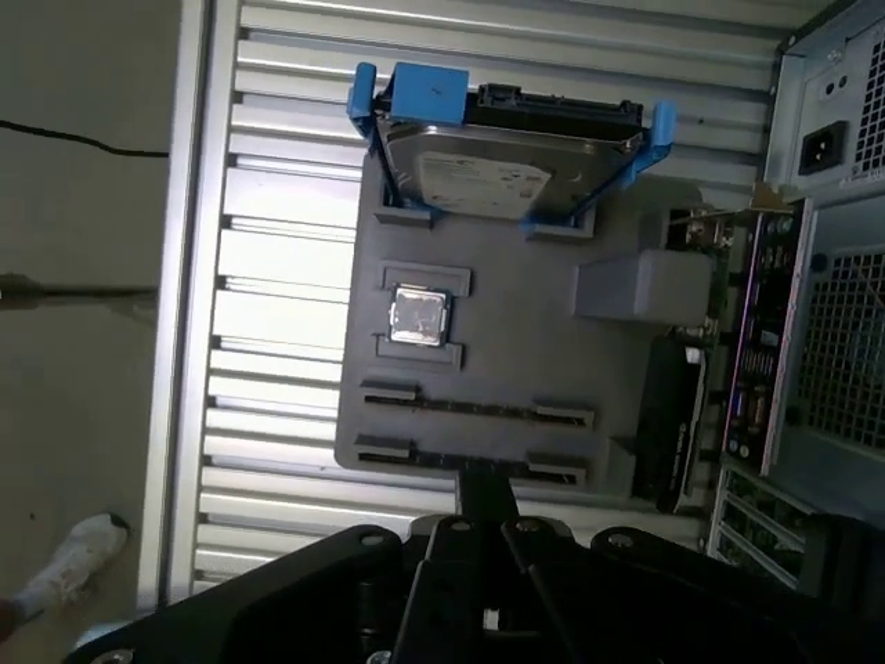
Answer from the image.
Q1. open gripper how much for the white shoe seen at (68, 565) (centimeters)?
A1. 9 centimeters.

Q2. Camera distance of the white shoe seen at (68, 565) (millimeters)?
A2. 1096 millimeters.

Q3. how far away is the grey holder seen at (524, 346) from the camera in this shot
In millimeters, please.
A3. 352 millimeters.

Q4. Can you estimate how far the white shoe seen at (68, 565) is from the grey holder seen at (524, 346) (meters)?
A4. 1.19 meters.

